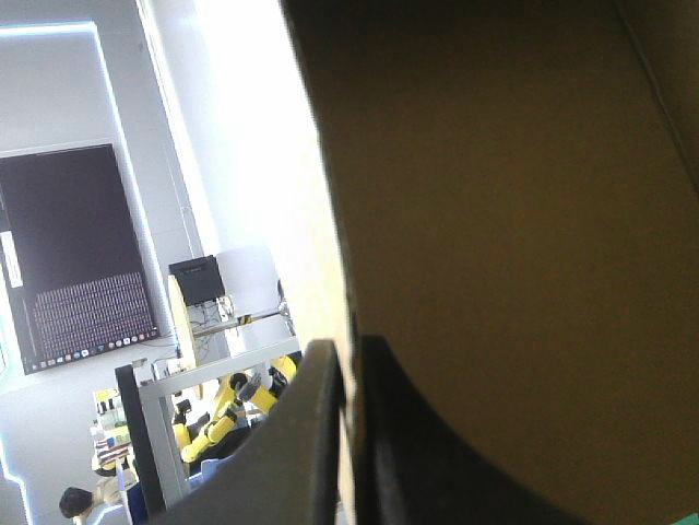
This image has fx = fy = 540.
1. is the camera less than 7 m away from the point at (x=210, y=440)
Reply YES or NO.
YES
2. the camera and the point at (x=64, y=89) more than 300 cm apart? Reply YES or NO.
YES
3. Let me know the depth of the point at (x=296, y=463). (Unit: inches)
About 2.8 in.
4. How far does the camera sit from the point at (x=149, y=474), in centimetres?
That's 215.2 cm.
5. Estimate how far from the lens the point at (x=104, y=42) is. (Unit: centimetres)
It's 445.3 cm away.
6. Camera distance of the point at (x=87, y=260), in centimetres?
About 426.4 cm from the camera.
